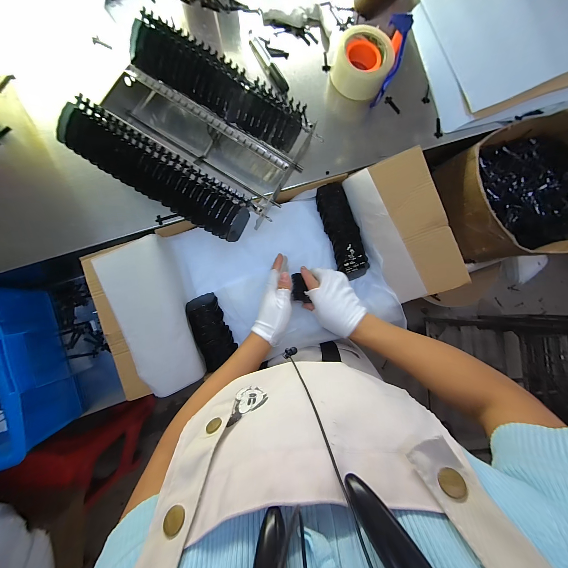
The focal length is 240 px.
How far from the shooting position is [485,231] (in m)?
0.533

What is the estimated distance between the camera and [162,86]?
0.391 m

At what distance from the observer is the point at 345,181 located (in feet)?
1.581

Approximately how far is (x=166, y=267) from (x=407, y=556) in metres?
0.455

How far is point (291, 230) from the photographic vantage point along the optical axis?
1.649 feet

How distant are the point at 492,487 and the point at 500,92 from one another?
685 mm

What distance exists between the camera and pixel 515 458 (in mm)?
199

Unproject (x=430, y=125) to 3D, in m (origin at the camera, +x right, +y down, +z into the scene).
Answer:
(0.311, -0.336, 0.508)

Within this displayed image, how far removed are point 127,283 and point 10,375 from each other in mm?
226

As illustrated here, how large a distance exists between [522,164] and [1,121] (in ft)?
3.620

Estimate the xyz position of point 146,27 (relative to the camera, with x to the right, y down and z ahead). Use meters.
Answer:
(-0.210, -0.392, 0.366)

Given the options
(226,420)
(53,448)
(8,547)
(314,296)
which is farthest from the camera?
(53,448)

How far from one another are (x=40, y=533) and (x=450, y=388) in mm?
1027

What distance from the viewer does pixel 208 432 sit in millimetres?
224

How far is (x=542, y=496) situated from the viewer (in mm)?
156

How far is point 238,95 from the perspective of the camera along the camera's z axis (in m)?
0.371

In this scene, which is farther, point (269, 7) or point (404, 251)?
point (269, 7)

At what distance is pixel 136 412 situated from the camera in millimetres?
1094

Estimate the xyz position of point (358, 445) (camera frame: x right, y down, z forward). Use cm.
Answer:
(5.7, 12.3, 18.2)

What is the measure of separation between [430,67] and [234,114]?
1.477 ft

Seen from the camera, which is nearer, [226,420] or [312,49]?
[226,420]

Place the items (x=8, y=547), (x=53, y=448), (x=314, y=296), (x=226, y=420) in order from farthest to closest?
(x=53, y=448) > (x=8, y=547) > (x=314, y=296) > (x=226, y=420)

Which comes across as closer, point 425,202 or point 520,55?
point 425,202
